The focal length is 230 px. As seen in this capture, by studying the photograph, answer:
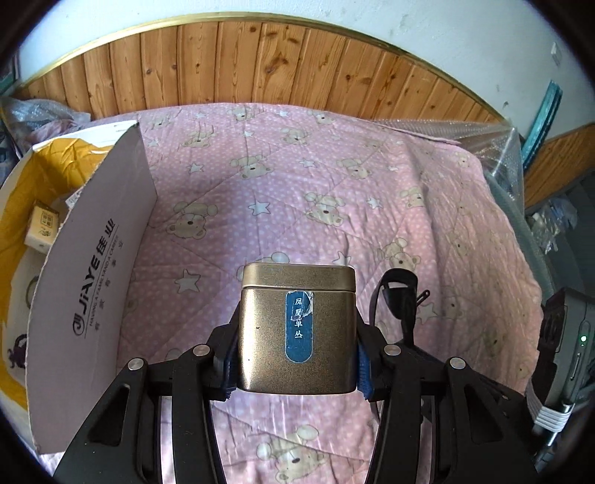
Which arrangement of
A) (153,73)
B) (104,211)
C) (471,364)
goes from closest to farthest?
(104,211) → (471,364) → (153,73)

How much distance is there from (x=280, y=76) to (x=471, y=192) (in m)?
0.553

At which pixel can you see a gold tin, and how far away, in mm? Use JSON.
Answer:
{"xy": [296, 328], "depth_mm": 81}

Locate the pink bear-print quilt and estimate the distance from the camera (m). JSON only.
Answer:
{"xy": [335, 194], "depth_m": 0.333}

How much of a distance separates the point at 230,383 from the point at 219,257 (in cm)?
18.8

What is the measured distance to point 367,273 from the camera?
266 mm

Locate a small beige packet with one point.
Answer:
(42,223)

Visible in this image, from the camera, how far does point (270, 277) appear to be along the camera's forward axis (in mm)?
89

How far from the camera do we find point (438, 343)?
0.218m

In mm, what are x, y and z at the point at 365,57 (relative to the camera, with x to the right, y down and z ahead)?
(163, -437, 376)

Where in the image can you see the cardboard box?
[93, 283]

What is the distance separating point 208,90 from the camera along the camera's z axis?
0.416 meters

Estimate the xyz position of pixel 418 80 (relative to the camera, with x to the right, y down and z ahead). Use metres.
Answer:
(0.323, -0.433, 0.414)

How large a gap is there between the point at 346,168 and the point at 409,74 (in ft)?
1.185

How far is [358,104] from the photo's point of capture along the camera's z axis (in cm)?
49.1

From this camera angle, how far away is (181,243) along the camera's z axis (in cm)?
24.3

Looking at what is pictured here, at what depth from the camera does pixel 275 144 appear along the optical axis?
1.244ft

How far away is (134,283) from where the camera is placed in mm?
204

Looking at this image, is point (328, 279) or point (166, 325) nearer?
point (328, 279)

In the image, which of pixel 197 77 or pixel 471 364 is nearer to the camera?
pixel 471 364

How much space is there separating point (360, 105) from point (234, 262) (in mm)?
510
